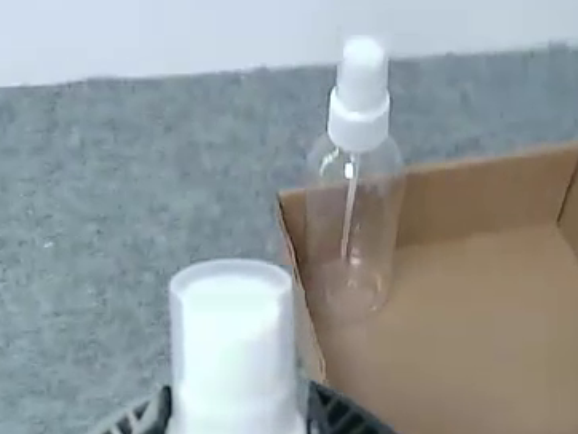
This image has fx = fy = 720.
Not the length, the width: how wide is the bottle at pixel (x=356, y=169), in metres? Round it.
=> 0.05 m
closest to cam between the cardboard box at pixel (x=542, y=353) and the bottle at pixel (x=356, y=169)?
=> the bottle
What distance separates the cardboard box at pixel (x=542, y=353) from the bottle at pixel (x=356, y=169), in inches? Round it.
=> 6 in
